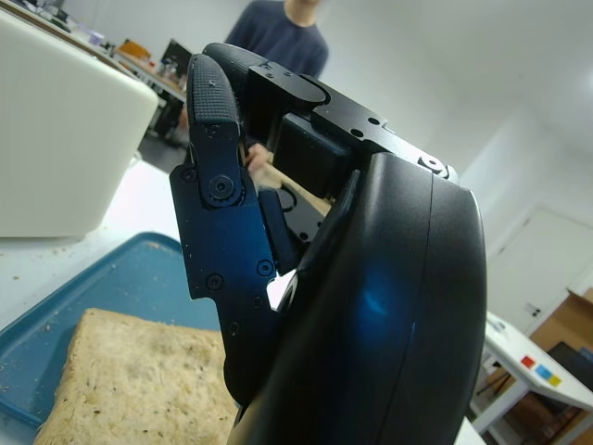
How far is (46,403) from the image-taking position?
0.157 m

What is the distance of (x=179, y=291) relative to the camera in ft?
1.063

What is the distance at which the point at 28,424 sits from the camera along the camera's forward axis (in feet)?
0.464

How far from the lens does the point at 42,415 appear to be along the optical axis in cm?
15.0

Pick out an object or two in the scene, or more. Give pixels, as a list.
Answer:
- bread (139, 379)
